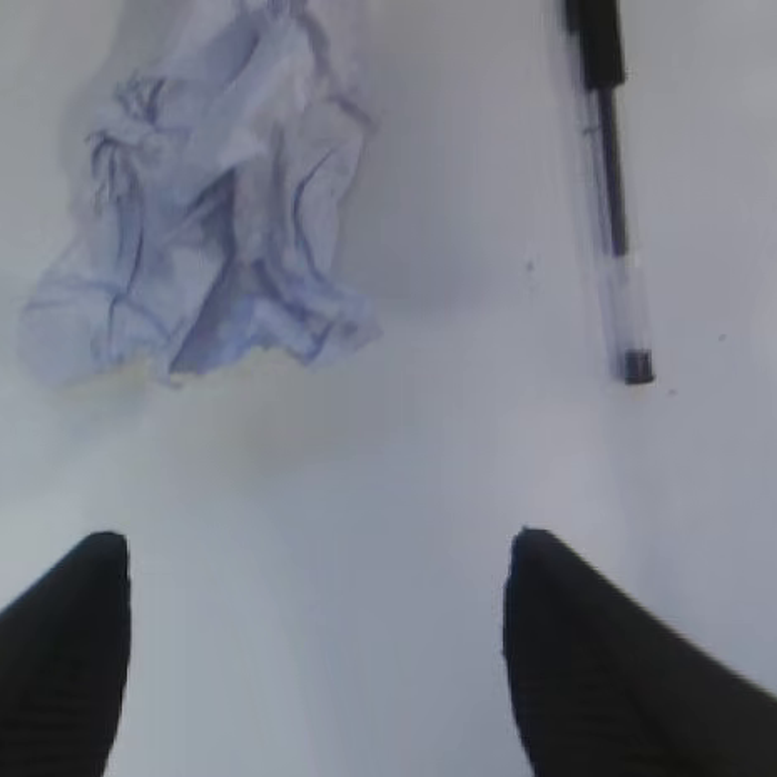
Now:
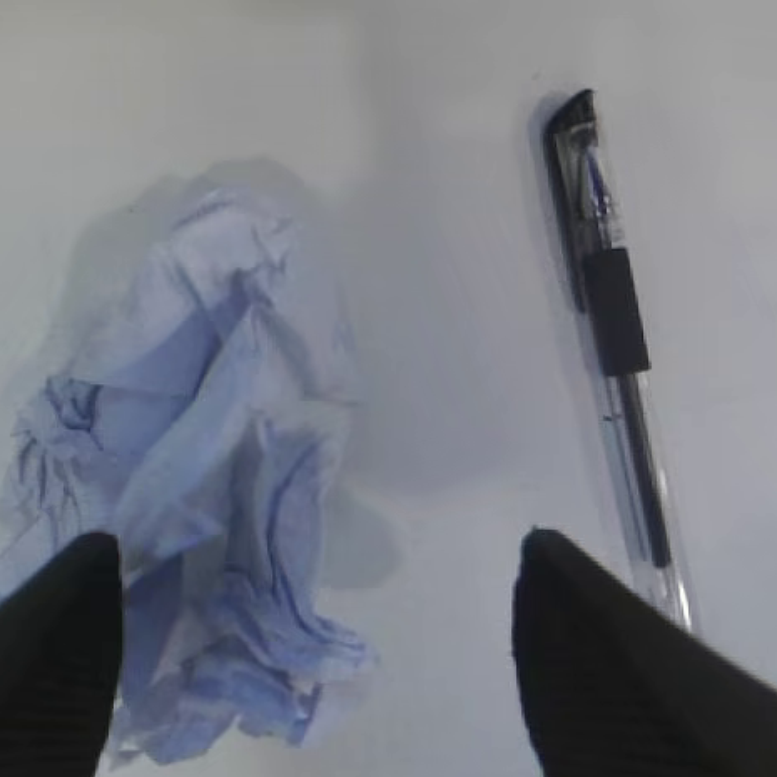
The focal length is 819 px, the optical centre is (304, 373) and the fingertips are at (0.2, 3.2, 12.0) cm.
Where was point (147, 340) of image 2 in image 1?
[201, 36]
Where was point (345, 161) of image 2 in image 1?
out of view
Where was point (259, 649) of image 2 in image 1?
[282, 287]
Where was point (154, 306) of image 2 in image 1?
[207, 9]
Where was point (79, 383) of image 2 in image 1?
[145, 82]
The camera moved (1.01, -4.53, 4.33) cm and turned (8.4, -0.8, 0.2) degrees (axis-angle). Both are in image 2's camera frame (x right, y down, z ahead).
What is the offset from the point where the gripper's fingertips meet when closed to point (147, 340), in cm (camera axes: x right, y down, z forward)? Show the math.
In image 1: (201, 36)
Lens distortion: small
Without the rotation = (201, 36) rotated by (-8.4, 0.8, -0.2) degrees = (216, 170)
Disparity in y = 170 − 340 = -170 px
Pixels from centre = 170 − 373 = -203 px
Depth = (focal length × move down − pixels from centre × move ahead) ÷ disparity = (819 × (-4.53) − (-203) × 4.33) ÷ (-170) = (-3710.07 − (-878.99)) ÷ (-170) = -2831.08 ÷ (-170) = 16.7 cm
Right of the camera = (x − centre x) × depth ÷ focal length = (147 − 304) × 16.7 ÷ 819 = -3.2 cm
Down from the camera = (y − centre y) × depth ÷ focal length = (340 − 373) × 16.7 ÷ 819 = -0.7 cm
From the fingertips = (right, down, depth) − fingertips = (-3.2, -0.7, 16.7) − (0.2, 3.2, 12.0) = (-3.4, -3.9, 4.7) cm
Would the fingertips close on that exact spot? no
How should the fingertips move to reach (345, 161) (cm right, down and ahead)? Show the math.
In image 1: out of view, so can't triangulate
Depth ≈ 19.6 cm
Right of the camera = (x − centre x) × depth ÷ focal length = (345 − 304) × 19.6 ÷ 819 = 1.0 cm
Down from the camera = (y − centre y) × depth ÷ focal length = (161 − 373) × 19.6 ÷ 819 = -5.1 cm
From the fingertips = (right, down, depth) − fingertips = (1.0, -5.1, 19.6) − (0.2, 3.2, 12.0) = (0.8, -8.3, 7.6) cm
Would the fingertips close on that exact spot? no
